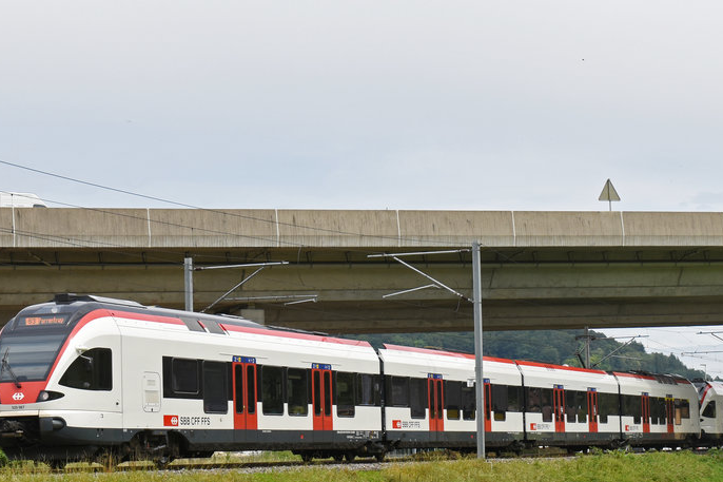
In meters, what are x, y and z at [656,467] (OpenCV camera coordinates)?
(8.67, 6.66, 34.21)

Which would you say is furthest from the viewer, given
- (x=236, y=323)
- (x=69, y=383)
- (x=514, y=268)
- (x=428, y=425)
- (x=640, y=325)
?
(x=640, y=325)

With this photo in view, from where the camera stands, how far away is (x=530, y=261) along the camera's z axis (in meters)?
42.1

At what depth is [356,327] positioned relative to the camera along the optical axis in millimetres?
48616

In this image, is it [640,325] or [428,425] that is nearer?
[428,425]

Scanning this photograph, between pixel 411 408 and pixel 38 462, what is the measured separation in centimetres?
1333

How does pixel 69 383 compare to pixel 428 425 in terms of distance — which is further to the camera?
pixel 428 425

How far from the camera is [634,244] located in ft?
133

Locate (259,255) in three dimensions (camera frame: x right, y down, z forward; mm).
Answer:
(-3421, 504, 39812)

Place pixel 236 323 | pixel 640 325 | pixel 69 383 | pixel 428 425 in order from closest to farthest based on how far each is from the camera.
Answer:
1. pixel 69 383
2. pixel 236 323
3. pixel 428 425
4. pixel 640 325

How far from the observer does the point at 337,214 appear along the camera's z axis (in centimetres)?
3913

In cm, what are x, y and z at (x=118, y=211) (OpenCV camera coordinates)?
(-754, -90, 3689)

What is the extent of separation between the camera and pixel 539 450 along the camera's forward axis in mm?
43436

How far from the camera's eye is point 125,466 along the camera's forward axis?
24.5 metres

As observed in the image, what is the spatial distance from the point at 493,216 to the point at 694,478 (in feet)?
35.7

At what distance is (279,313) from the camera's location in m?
43.5

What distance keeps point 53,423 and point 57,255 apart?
1584 centimetres

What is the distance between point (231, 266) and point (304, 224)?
202 inches

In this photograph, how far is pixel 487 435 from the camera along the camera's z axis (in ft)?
124

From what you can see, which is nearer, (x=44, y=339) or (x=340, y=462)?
(x=44, y=339)

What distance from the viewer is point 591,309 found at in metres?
46.2

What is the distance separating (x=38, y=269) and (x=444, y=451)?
47.0ft

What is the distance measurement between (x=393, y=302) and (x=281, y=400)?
53.5 feet
